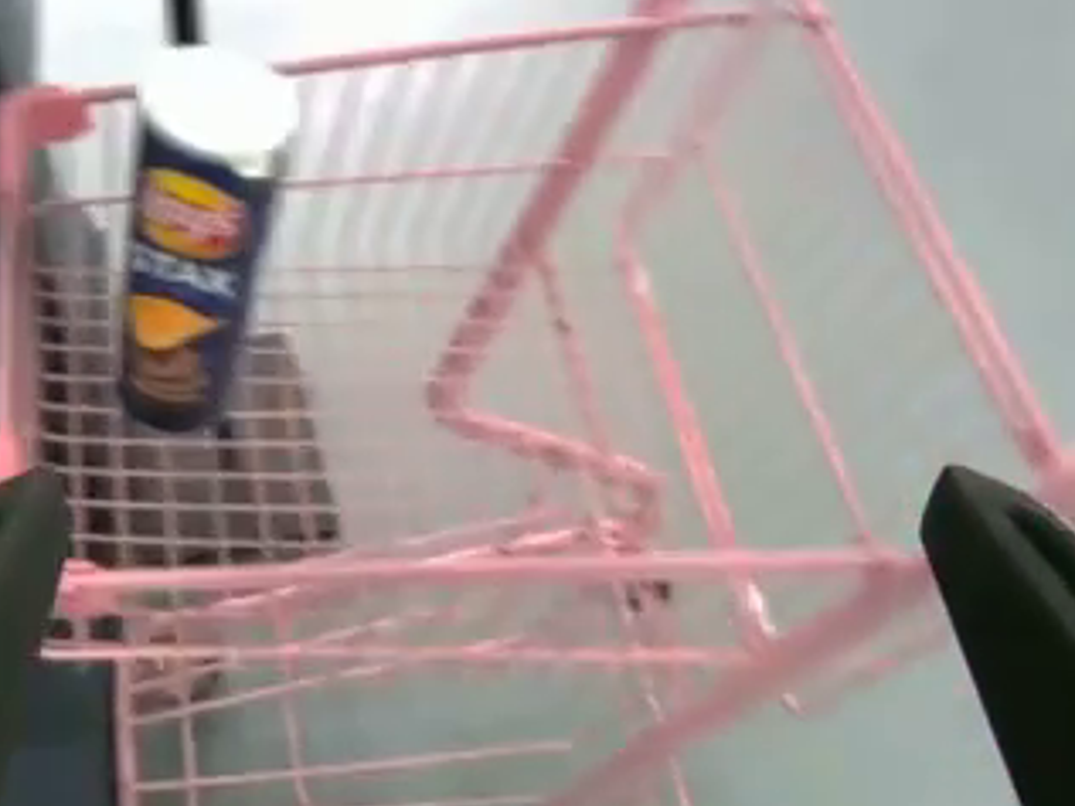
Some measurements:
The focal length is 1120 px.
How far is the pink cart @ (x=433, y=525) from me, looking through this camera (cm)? It's roughly 136.3 cm from the lens.
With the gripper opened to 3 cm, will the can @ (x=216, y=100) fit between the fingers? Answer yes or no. no
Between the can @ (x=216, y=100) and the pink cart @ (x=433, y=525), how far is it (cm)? Roughly 91.1 cm in a straight line.
